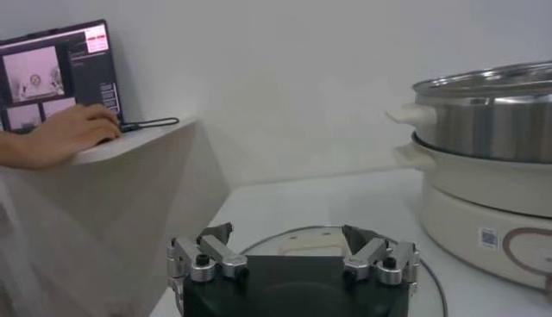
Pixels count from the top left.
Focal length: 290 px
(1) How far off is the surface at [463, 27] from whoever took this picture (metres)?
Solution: 0.608 metres
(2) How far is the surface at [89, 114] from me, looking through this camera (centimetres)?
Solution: 47.7 centimetres
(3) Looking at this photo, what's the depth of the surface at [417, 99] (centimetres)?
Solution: 37.9 centimetres
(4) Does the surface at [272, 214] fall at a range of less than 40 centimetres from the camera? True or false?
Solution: false
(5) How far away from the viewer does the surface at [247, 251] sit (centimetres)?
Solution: 45.6 centimetres
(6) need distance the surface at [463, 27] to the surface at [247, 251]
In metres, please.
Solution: 0.644 metres
